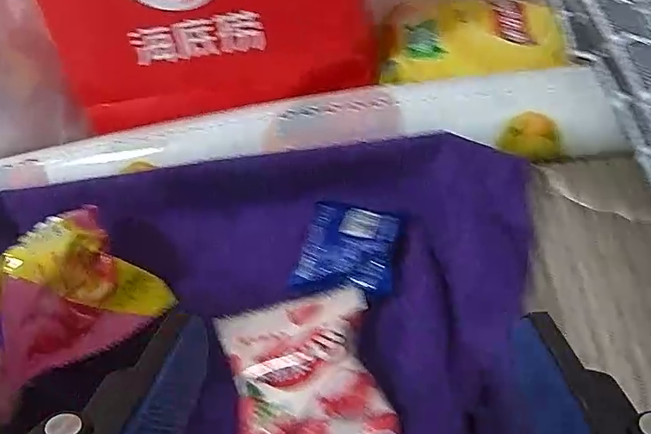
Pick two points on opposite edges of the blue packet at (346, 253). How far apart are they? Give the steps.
Actual span ≈ 4.9 cm
Edge pixels: (302, 245), (394, 262)
Span in pixels = √((394 - 302)² + (262 - 245)²) = 94 px
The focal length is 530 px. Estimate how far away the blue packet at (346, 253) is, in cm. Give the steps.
Depth = focal length · actual span / span in pixels = 530 · 4.9 / 94 = 27.6 cm
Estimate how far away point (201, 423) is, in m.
0.217
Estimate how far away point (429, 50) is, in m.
0.361
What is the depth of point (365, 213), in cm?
28.8
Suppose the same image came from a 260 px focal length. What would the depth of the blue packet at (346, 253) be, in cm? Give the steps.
Depth = focal length · actual span / span in pixels = 260 · 4.9 / 94 = 13.6 cm
